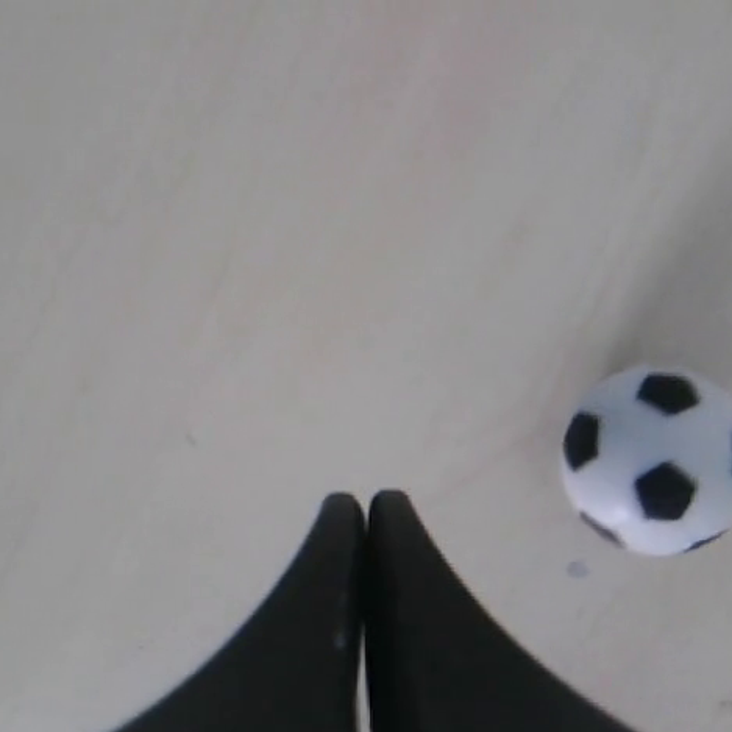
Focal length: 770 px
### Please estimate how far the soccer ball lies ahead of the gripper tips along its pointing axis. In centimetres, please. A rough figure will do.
2 cm.

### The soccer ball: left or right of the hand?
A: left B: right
B

